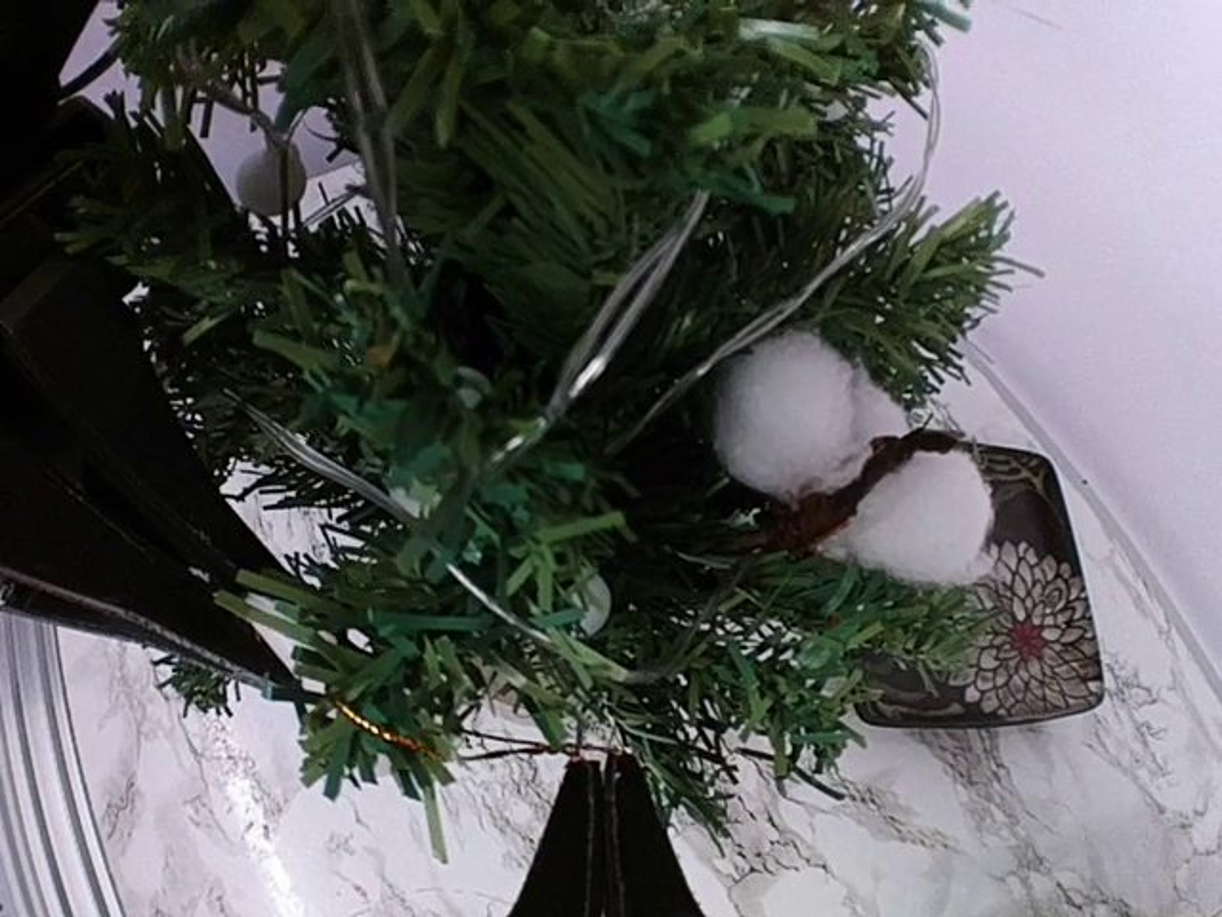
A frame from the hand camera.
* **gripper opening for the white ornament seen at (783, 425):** 0.029 meters
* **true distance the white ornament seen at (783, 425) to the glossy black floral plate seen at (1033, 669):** 0.343 meters
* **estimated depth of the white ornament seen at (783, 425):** 0.131 meters
